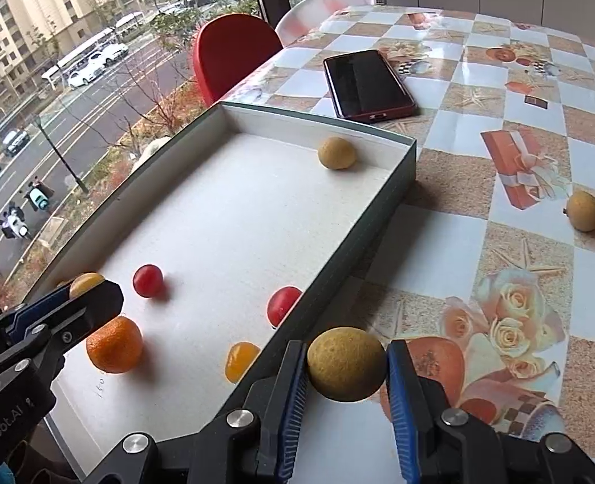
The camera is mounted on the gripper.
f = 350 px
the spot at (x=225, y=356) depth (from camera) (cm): 19.2
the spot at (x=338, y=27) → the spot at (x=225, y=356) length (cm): 53.1
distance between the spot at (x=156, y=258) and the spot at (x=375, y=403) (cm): 19.1
